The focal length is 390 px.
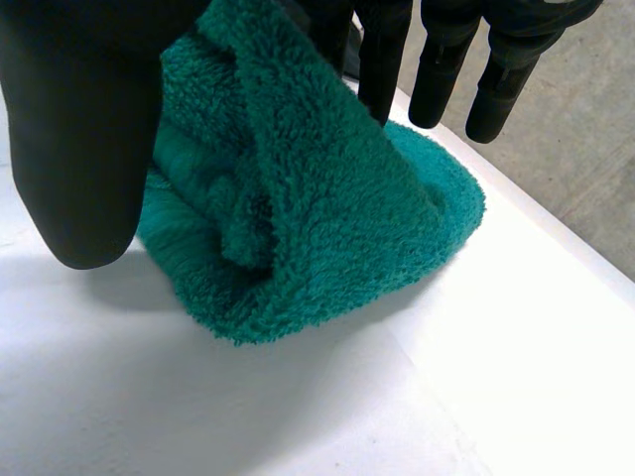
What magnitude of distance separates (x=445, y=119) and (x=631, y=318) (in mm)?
471

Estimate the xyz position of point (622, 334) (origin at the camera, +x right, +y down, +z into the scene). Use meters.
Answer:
(0.246, 0.080, 0.309)

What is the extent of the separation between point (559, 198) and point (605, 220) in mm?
68

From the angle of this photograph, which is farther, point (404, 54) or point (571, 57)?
point (404, 54)

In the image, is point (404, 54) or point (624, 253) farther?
point (404, 54)

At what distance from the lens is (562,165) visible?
0.59 meters

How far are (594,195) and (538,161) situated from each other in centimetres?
9.6

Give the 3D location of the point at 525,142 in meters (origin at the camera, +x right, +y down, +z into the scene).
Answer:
(0.343, -0.150, 0.630)

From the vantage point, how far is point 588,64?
56.6cm

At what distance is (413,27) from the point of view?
77.7cm

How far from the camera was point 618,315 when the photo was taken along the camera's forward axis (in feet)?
1.14

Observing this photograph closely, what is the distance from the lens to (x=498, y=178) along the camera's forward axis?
1.965 feet

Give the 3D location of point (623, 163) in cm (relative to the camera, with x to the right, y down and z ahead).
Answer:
(43.0, -10.0, 53.8)

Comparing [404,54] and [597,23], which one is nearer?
[597,23]

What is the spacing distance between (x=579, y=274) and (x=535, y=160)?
294 mm

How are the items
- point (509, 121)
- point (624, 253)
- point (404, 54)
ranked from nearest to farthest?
point (624, 253) < point (509, 121) < point (404, 54)

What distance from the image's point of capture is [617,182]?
21.35 inches

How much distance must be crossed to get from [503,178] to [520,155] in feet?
0.17

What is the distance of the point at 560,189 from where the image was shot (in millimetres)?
594

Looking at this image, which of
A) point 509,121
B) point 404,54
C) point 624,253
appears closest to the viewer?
point 624,253

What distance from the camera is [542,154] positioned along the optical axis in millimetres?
612

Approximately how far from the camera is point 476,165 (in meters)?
0.60
